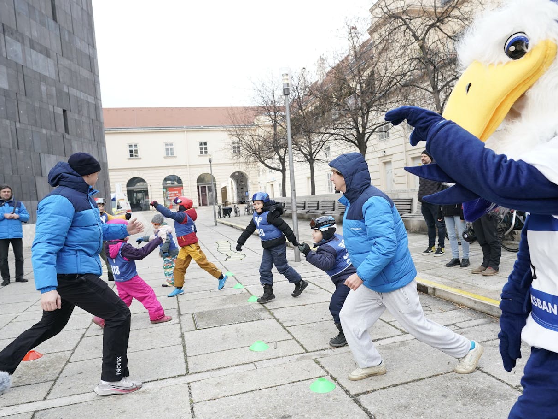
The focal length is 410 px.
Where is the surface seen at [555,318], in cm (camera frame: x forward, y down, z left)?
(126, 34, -87)

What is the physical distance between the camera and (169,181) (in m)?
49.9

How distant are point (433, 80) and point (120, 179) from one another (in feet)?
147

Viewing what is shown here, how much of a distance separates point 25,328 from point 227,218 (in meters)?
23.0

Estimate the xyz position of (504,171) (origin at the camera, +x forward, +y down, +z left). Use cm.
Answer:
(114, -11, -64)

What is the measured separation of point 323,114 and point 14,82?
440 inches

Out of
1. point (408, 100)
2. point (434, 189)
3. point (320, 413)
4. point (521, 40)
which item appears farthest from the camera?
point (408, 100)

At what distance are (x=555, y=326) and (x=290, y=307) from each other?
4.24 m

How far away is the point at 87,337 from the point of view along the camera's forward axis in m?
4.73

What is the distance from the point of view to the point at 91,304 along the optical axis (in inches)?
128

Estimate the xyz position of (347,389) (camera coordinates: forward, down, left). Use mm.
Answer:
(3000, 1318, -507)

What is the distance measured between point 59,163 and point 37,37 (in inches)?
663

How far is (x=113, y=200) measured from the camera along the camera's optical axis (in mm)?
27202

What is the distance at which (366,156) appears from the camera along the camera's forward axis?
2510 cm

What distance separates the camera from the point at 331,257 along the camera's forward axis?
158 inches

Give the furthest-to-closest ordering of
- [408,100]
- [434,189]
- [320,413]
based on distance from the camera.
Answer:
[408,100], [434,189], [320,413]

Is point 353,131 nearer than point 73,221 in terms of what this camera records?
No

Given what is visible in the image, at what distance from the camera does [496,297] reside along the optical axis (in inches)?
177

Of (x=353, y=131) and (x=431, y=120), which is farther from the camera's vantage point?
(x=353, y=131)

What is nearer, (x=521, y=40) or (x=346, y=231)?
(x=521, y=40)

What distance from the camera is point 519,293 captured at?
1488 millimetres

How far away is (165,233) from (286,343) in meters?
1.90

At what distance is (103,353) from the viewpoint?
10.6ft
